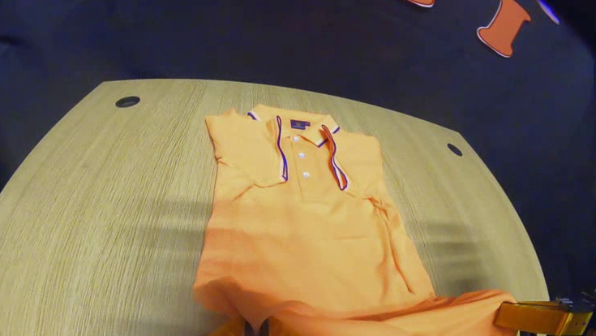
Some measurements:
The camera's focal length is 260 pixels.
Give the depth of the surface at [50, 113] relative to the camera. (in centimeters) The surface at [50, 113] appears at a camera distance of 38.9cm.
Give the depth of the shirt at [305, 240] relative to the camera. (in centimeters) The shirt at [305, 240] appears at a camera distance of 29.4cm.
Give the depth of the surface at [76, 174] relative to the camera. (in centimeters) The surface at [76, 174] appears at a camera distance of 28.7cm.
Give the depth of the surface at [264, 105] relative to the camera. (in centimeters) The surface at [264, 105] appears at a camera distance of 56.8cm.
